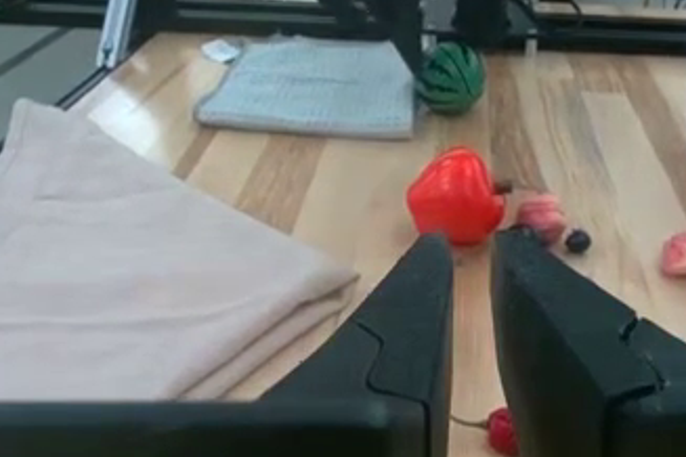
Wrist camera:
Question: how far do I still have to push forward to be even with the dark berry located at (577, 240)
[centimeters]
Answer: around 27.3 centimeters

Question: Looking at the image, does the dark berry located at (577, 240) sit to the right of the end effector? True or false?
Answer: true

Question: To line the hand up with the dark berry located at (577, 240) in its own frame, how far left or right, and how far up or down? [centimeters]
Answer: right by 9.4 centimeters, down by 14.8 centimeters

